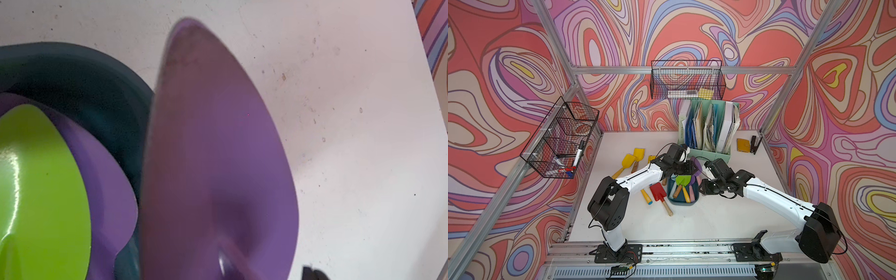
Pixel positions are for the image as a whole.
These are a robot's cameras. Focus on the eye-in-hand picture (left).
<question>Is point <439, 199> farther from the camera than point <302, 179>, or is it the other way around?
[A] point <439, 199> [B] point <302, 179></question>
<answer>A</answer>
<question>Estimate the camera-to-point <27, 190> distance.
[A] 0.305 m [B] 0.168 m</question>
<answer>B</answer>
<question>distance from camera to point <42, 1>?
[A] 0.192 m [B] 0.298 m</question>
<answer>A</answer>
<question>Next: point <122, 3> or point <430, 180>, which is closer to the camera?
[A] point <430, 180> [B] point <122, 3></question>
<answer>B</answer>
